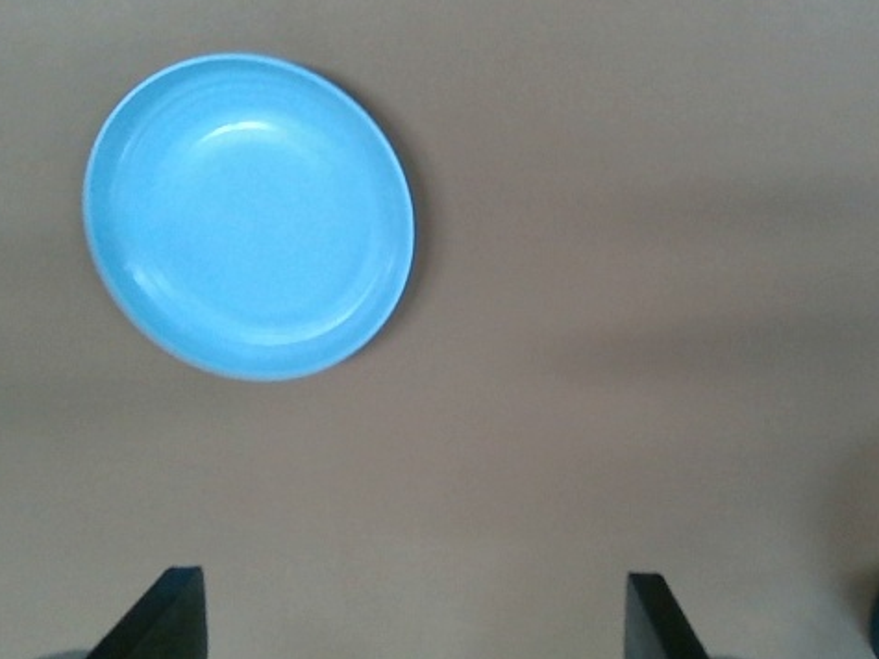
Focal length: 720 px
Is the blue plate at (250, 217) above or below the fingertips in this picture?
above
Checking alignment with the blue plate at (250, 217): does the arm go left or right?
left
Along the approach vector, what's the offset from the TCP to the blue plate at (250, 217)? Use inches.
12 in
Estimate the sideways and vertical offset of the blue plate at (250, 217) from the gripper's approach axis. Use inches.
left 5 in and up 4 in
